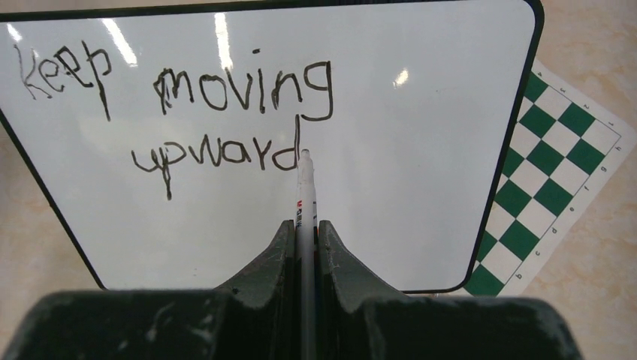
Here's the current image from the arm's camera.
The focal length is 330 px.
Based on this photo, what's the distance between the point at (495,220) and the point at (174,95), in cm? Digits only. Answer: 38.6
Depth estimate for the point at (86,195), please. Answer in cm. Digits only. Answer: 30.1
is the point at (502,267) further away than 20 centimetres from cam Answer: yes
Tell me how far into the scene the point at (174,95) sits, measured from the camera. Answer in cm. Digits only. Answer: 25.0
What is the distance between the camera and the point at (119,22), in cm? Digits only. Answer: 22.3
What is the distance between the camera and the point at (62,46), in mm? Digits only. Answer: 232
